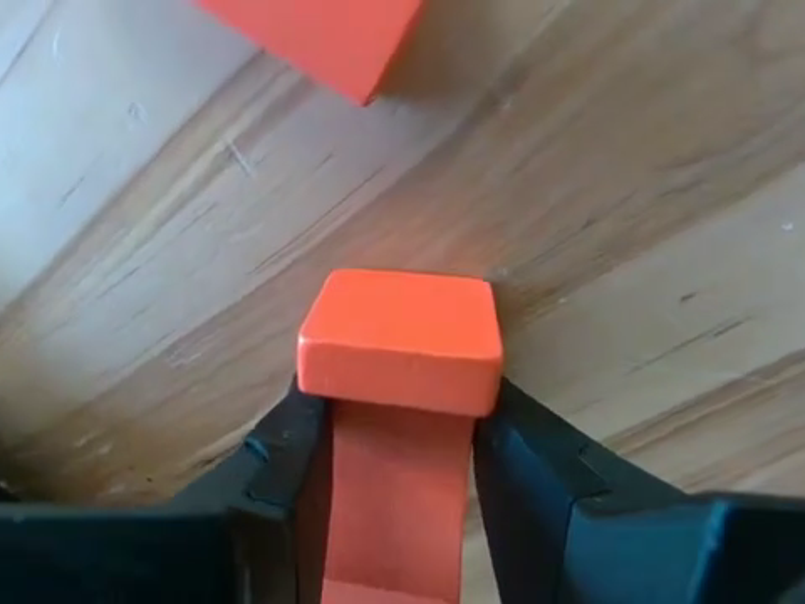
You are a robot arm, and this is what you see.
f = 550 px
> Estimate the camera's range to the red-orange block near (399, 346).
The depth is 0.081 m.
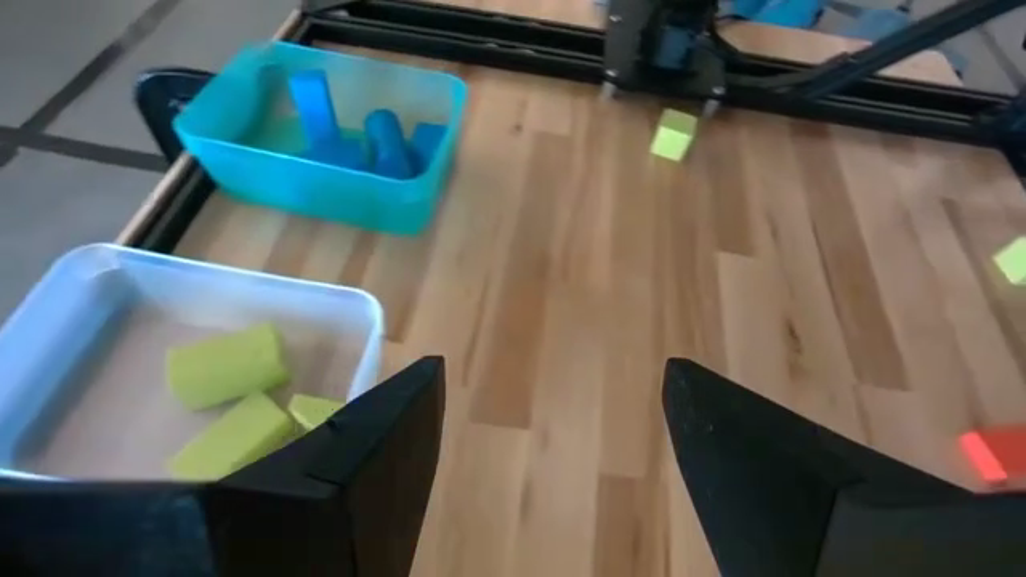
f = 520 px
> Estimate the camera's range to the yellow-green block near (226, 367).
The depth is 0.299 m.
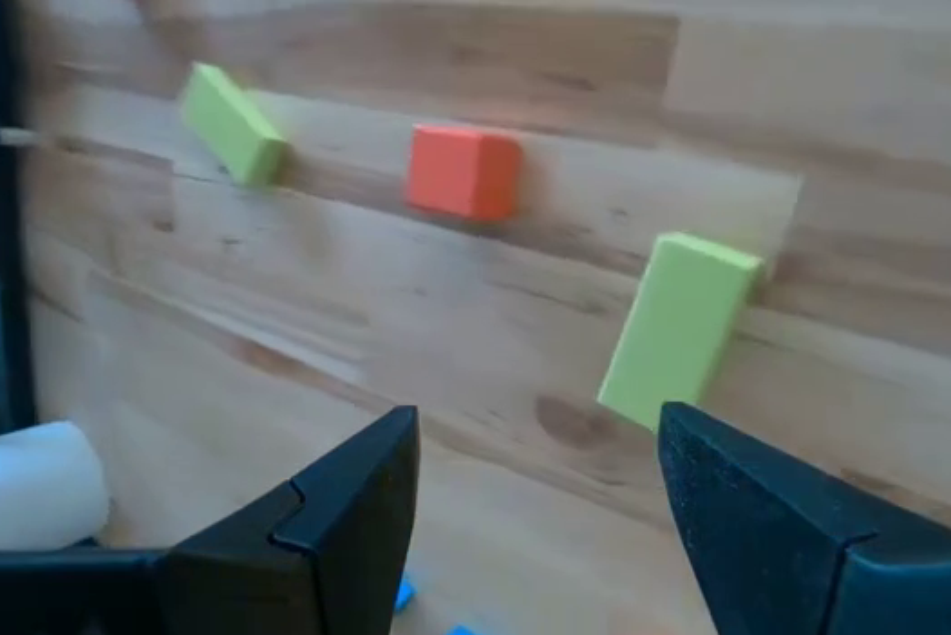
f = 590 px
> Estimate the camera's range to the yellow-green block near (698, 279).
The depth is 0.178 m.
